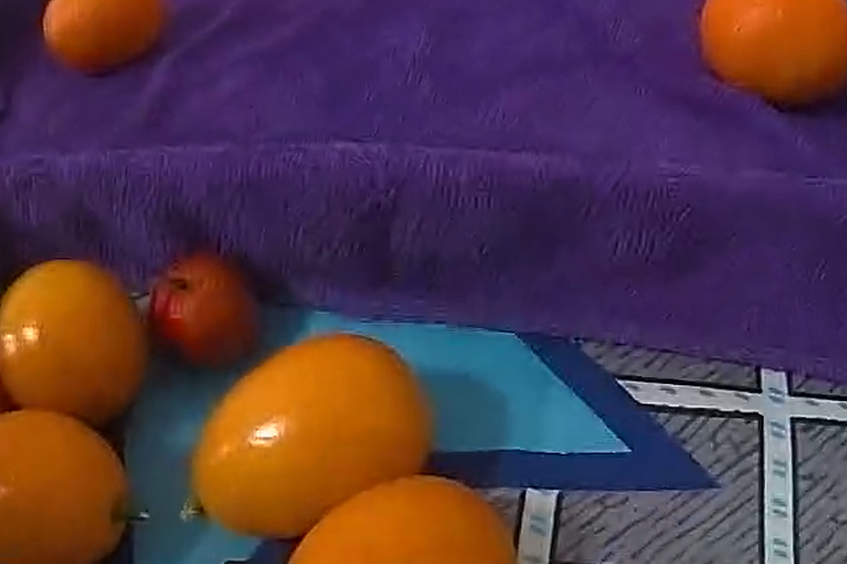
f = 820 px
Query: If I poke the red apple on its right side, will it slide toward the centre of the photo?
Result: No.
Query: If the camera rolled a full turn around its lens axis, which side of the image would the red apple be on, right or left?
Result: Left.
